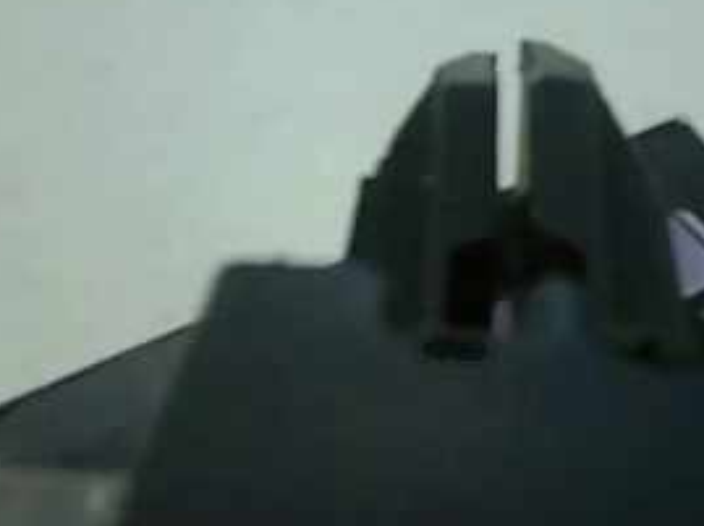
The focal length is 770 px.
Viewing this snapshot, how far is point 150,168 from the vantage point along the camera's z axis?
15.8cm

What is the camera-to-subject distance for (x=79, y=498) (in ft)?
0.17

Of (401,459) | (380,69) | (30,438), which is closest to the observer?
(401,459)

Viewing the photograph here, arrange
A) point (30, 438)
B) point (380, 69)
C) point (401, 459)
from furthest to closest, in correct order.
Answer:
point (380, 69)
point (30, 438)
point (401, 459)

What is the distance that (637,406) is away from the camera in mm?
47

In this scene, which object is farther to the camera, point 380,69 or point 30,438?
point 380,69

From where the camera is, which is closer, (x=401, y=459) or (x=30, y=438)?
(x=401, y=459)

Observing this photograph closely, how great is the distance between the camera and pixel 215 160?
0.16 metres

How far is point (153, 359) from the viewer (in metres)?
0.14

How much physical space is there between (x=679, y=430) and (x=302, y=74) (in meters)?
0.14

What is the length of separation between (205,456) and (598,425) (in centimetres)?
2.2

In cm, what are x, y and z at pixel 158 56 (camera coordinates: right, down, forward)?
(-4.2, -4.5, 17.4)

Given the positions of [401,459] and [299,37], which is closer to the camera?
[401,459]

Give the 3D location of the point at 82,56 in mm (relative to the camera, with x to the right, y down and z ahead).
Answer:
(-57, -44, 174)

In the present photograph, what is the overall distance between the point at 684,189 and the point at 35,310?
123mm

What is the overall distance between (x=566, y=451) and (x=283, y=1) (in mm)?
160

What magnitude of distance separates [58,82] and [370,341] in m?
0.14

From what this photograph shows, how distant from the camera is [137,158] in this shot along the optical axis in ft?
0.52

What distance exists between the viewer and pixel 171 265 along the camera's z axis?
147 mm

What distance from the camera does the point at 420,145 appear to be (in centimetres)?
8.0

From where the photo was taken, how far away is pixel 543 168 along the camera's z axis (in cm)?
7.1

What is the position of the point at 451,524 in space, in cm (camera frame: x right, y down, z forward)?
(0.5, 1.3, 4.2)
